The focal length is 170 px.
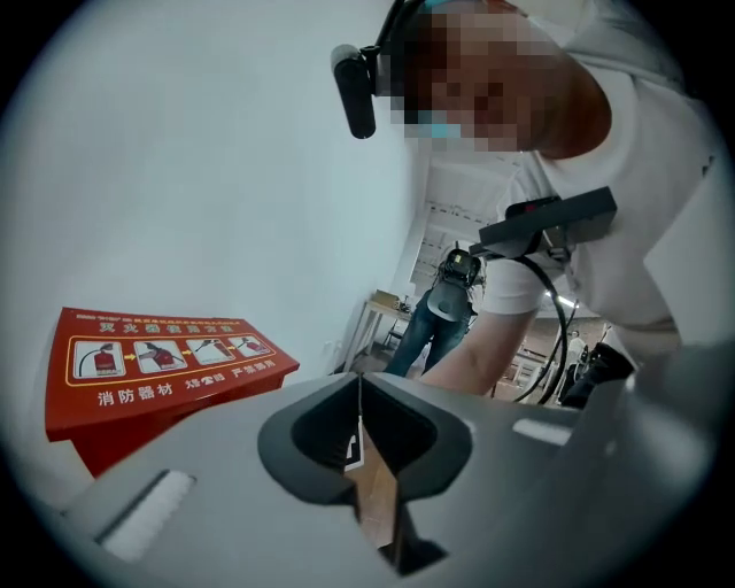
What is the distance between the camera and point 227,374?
0.560 feet

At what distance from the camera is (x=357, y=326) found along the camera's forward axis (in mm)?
1468

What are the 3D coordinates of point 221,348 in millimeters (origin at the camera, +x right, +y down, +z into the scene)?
(-219, 82, 206)

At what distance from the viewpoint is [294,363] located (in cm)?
27.9

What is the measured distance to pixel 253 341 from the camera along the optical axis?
27.4cm

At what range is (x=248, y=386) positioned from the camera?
18.3 cm

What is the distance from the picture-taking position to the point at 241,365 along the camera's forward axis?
0.659 ft

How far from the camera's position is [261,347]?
27.2 cm

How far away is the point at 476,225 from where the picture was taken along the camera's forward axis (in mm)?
2559

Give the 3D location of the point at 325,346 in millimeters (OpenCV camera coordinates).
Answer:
(-251, 312, 976)

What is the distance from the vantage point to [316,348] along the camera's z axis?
872 mm
